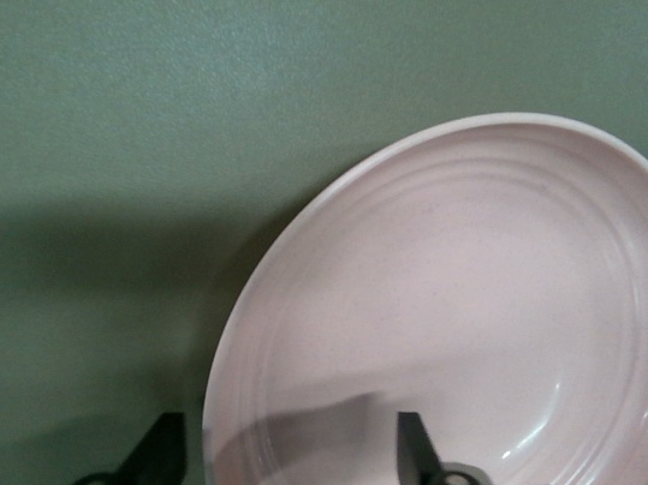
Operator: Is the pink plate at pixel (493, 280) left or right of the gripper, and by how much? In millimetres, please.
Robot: Right 74 millimetres
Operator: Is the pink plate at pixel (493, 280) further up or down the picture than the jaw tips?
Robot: Up
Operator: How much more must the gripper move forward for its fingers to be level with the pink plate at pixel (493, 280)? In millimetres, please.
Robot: 12 millimetres
